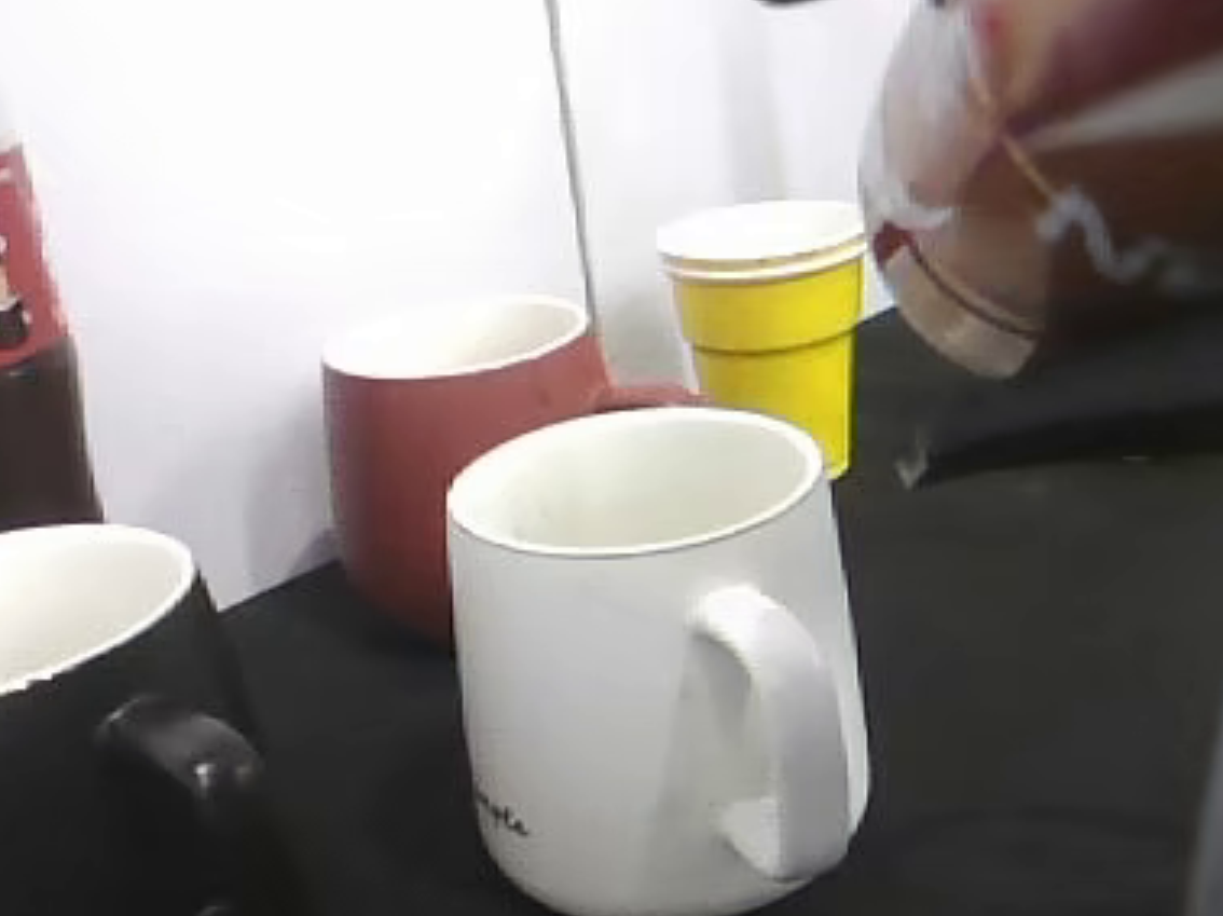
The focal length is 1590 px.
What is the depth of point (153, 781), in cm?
28.3
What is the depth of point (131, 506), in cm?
48.5
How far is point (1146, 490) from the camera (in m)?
0.505
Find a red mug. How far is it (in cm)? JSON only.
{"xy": [461, 432], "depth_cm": 43.9}
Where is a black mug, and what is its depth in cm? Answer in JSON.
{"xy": [4, 784], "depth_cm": 28.4}
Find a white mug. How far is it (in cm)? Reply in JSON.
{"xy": [648, 655], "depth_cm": 30.8}
